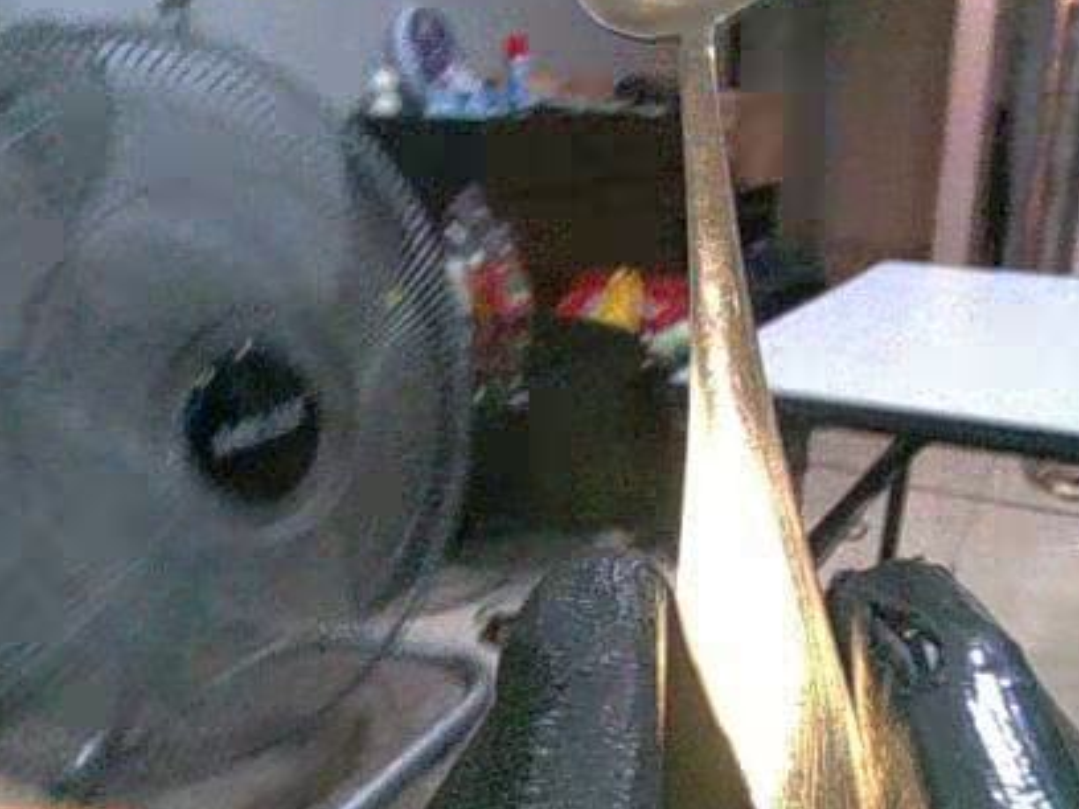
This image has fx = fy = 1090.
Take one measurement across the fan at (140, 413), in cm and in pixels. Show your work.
True span ≈ 45.7 cm
Edges: (140, 27), (140, 775)
Span in pixels = 775 - 27 = 748 px
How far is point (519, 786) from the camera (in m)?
0.065
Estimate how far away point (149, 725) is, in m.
0.682
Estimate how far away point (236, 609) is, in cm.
67.4
